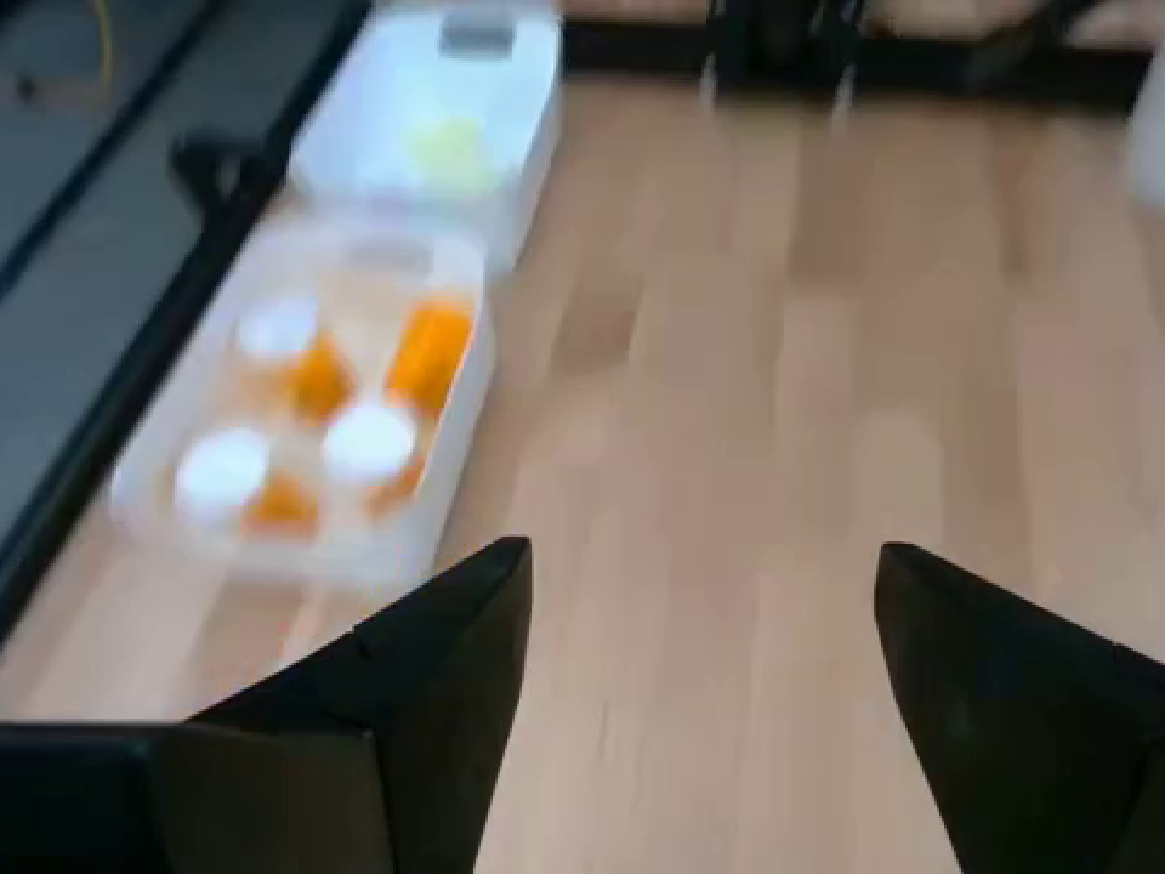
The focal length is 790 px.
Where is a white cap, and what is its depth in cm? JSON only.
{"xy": [372, 435], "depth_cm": 38.3}
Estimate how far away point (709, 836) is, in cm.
34.6
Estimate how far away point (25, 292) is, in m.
1.694
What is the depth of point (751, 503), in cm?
43.4
